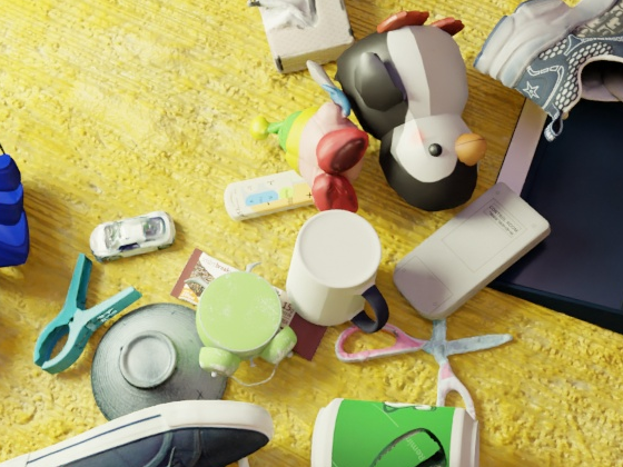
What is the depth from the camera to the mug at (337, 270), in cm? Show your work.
Edges: (337, 209), (337, 325)
Physical size parallel to the image plane ≈ 10.9 cm
Size in pixels = 325 − 209 = 116 px
Focal length ≈ 1020 px
Distance = focal length × physical size / size in pixels = 1020 × 10.9 / 116 = 95.8 cm
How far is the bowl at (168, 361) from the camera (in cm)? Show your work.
Edges: (95, 402), (226, 377)
Physical size parallel to the image plane ≈ 12.7 cm
Size in pixels = √((226 − 95)² + (402 − 377)²) = 133 px
Distance = focal length × physical size / size in pixels = 1020 × 12.7 / 133 = 97.4 cm
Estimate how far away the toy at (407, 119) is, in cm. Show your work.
Edges: (398, 12), (436, 211)
Physical size parallel to the image plane ≈ 20.1 cm
Size in pixels = √((436 − 398)² + (211 − 12)²) = 203 px
Distance = focal length × physical size / size in pixels = 1020 × 20.1 / 203 = 101.0 cm
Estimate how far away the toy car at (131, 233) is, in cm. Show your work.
Edges: (89, 246), (175, 226)
Physical size parallel to the image plane ≈ 8.9 cm
Size in pixels = √((175 − 89)² + (246 − 226)²) = 88 px
Distance = focal length × physical size / size in pixels = 1020 × 8.9 / 88 = 103.2 cm
